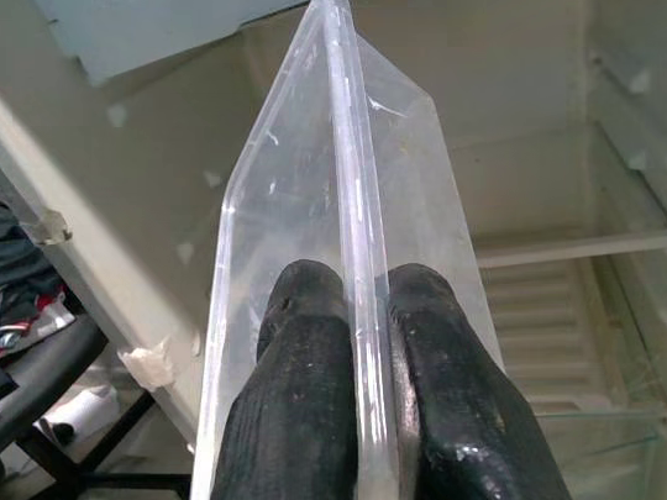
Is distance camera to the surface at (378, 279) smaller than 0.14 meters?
Yes

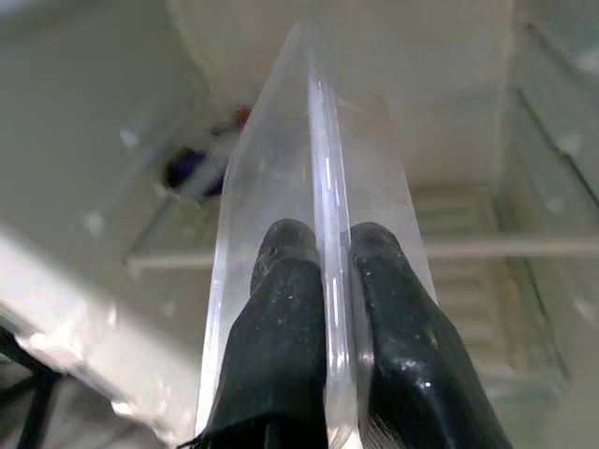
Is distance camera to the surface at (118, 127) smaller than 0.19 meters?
No

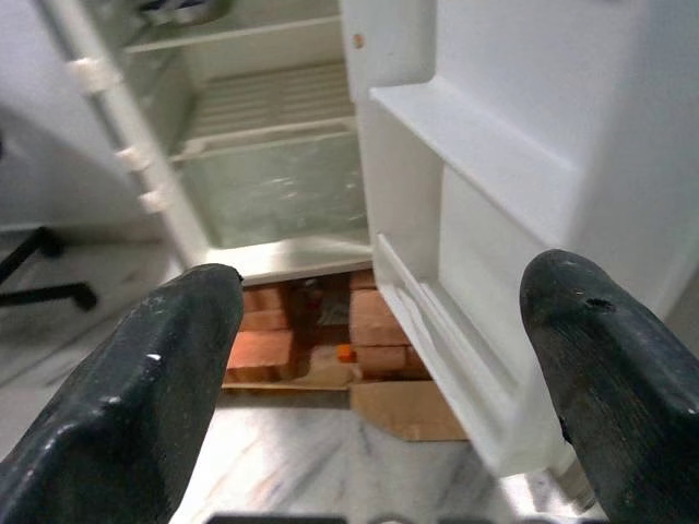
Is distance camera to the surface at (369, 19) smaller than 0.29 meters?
No

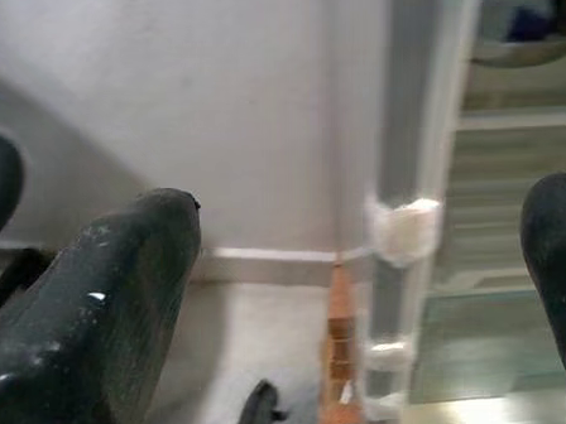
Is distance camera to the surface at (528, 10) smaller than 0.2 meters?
No

